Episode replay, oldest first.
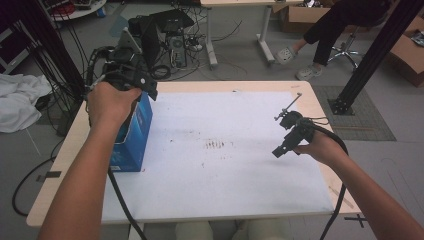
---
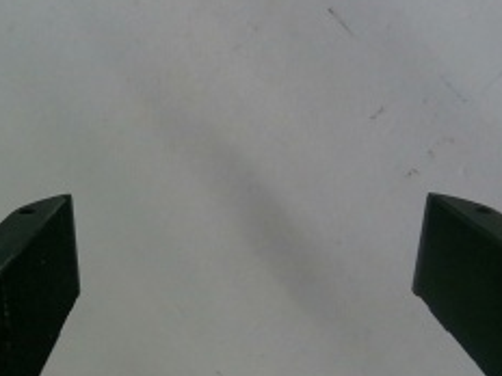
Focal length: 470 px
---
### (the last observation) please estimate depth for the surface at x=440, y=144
19.3 centimeters

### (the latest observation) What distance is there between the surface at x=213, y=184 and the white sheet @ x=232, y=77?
4.5 centimeters

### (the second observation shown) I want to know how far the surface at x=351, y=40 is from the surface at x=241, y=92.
4.8 centimeters

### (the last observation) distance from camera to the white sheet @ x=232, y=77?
19.3 centimeters

